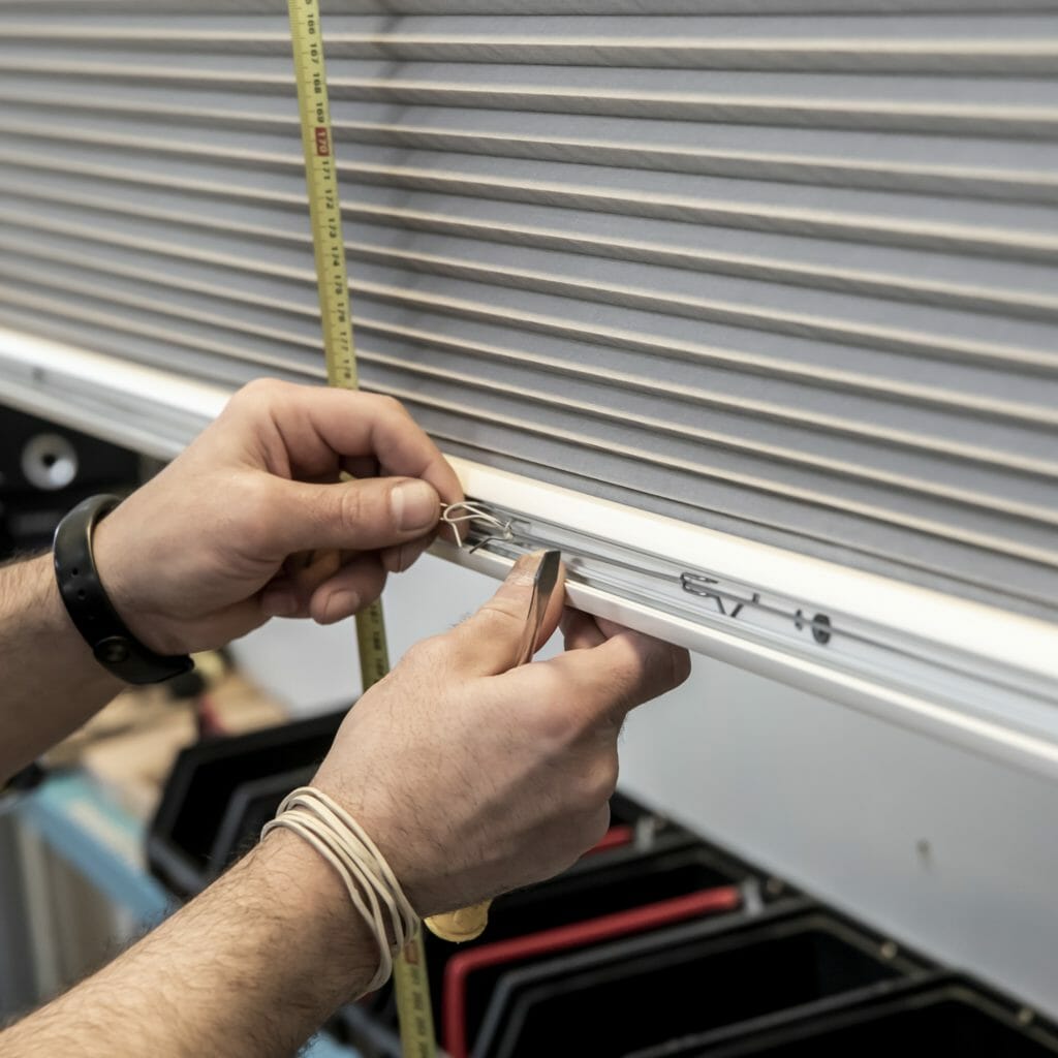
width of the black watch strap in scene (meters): 0.016
